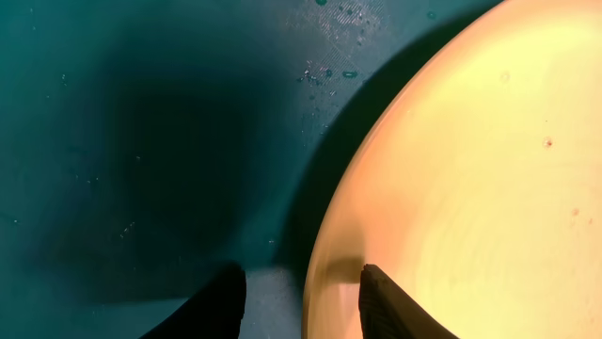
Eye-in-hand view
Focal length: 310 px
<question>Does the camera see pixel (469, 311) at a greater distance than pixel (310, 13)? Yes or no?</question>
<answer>Yes</answer>
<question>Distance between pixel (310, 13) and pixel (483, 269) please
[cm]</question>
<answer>10.2 centimeters</answer>
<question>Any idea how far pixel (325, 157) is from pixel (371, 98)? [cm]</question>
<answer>2.2 centimeters</answer>
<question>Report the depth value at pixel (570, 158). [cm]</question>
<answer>10.3 centimeters</answer>
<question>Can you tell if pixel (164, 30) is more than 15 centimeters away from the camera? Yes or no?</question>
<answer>No</answer>
